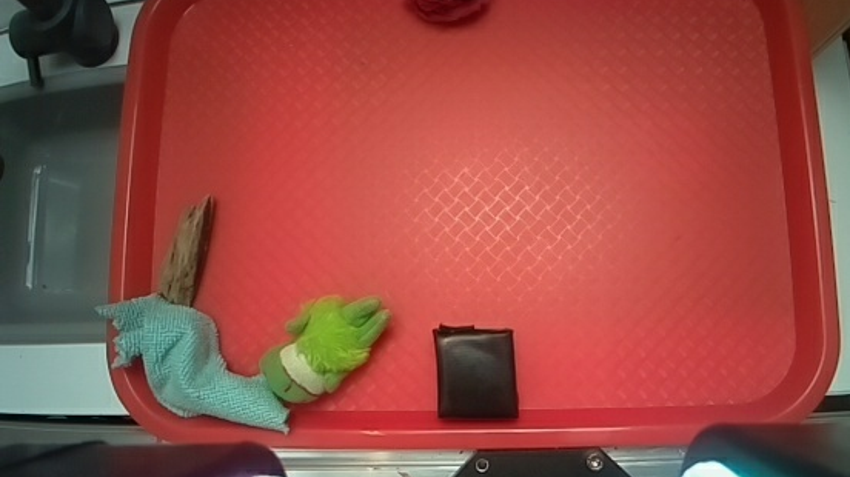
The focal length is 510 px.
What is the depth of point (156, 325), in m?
0.26
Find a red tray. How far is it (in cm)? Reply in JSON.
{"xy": [615, 146], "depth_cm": 29.8}
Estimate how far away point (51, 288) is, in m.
0.30
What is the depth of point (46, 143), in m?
0.32
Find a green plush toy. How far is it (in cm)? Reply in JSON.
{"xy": [321, 345], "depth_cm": 25.6}
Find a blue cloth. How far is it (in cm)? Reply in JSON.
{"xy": [185, 354], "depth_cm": 26.0}
